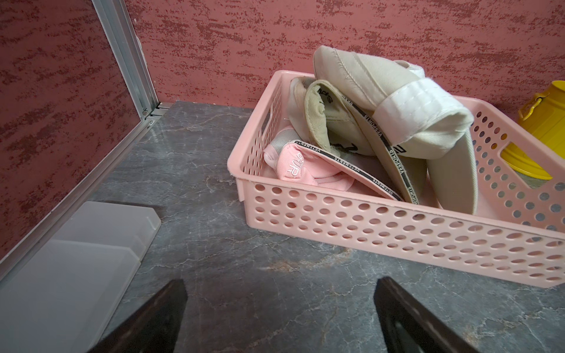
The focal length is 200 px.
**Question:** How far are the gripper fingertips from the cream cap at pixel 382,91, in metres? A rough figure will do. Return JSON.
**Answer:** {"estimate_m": 0.14}

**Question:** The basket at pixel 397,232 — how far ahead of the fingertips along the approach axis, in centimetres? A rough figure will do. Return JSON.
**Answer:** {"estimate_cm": 8}

